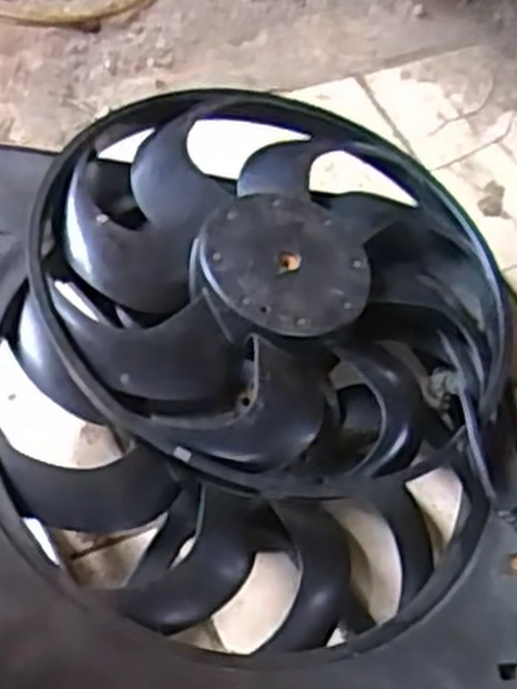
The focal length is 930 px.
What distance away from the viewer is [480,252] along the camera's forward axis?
0.778 metres

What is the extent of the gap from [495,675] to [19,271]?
0.444m

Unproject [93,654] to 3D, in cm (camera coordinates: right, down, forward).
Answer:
(-10.1, 18.9, 55.1)

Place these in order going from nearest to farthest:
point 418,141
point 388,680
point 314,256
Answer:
point 388,680 → point 314,256 → point 418,141

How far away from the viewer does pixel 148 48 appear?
1.000 metres

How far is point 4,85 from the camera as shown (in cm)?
94.6

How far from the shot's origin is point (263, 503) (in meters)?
0.667

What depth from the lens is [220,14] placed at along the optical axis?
1045 millimetres

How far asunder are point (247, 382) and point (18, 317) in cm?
17.5

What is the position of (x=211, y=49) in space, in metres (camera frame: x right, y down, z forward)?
(-0.048, -0.296, 0.986)

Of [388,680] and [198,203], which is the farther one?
[198,203]

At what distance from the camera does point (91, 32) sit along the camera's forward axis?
1.011 m

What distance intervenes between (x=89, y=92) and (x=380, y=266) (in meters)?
0.384

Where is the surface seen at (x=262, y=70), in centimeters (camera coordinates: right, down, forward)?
(0.4, -27.9, 99.7)

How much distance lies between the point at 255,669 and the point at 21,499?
0.637 feet

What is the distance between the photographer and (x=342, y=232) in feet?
2.416

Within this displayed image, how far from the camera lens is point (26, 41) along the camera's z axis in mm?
975

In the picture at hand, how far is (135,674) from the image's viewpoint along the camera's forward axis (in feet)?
1.795

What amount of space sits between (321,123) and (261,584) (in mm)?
397

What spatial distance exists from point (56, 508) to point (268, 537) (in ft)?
0.523

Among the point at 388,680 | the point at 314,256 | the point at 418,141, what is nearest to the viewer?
the point at 388,680

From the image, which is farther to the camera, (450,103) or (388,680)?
(450,103)
